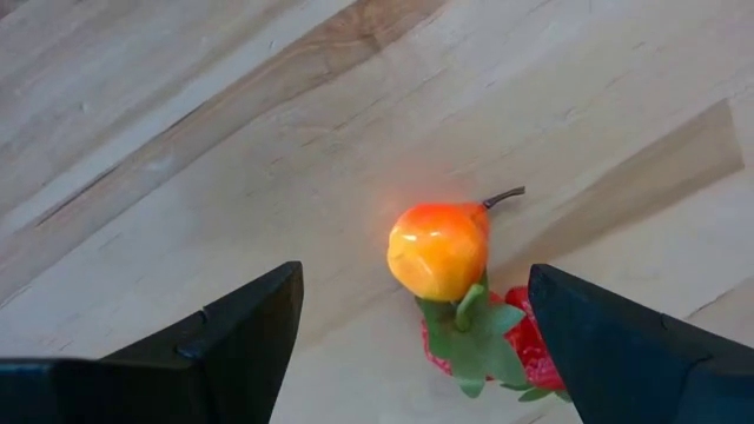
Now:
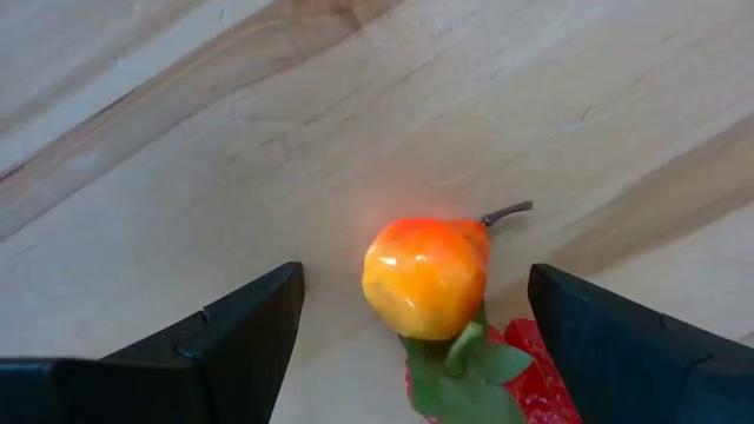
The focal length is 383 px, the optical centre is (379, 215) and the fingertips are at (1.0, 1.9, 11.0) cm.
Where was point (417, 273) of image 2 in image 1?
[433, 247]
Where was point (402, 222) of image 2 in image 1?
[418, 207]
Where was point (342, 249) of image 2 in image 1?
[368, 231]
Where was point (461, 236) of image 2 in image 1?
[467, 217]
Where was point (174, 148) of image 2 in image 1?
[232, 152]
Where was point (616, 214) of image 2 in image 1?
[597, 196]
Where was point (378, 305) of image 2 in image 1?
[400, 274]
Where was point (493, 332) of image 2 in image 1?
[493, 296]
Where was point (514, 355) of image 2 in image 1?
[511, 310]
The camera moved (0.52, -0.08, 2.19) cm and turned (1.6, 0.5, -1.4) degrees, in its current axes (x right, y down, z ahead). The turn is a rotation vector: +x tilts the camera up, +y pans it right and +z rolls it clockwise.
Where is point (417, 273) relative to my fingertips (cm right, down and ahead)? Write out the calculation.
Match in image 1: (433, 247)
Lens distortion: small
With the camera's turn undone = (433, 247) rotated by (-1.6, -0.5, 1.4) degrees = (429, 259)
Parallax in y = 259 - 273 = -14 px
Pixels from centre = 259 - 215 = 44 px
Depth = (focal length · move down - pixels from centre · move ahead) / parallax = (383 · (-0.08) - 44 · 2.19) / (-14) = (-30.64 - 96.36) / (-14) = -127 / (-14) = 9.1 cm
Right of the camera = (x - centre x) · depth / focal length = (417 - 379) · 9.1 / 383 = 0.9 cm
Down from the camera = (y - centre y) · depth / focal length = (273 - 215) · 9.1 / 383 = 1.4 cm
From the fingertips = (right, down, depth) - fingertips = (0.9, 1.4, 9.1) - (1.0, 1.9, 11.0) = (-0.1, -0.5, -1.9) cm
Would closing now pinch that exact spot? maybe
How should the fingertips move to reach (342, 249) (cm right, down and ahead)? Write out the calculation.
Match in image 1: (368, 231)
Lens distortion: small
With the camera's turn undone = (368, 231) rotated by (-1.6, -0.5, 1.4) degrees = (364, 241)
Parallax in x = 364 - 342 = 22 px
Pixels from centre = 364 - 379 = -15 px
Depth = (focal length · move right - pixels from centre · move ahead) / parallax = (383 · 0.52 - (-15) · 2.19) / 22 = (199.16 - (-32.85)) / 22 = 232.01 / 22 = 10.5 cm
Right of the camera = (x - centre x) · depth / focal length = (342 - 379) · 10.5 / 383 = -1.0 cm
Down from the camera = (y - centre y) · depth / focal length = (249 - 215) · 10.5 / 383 = 0.9 cm
From the fingertips = (right, down, depth) - fingertips = (-1.0, 0.9, 10.5) - (1.0, 1.9, 11.0) = (-2.0, -1.0, -0.5) cm
Would closing now pinch that exact spot? maybe
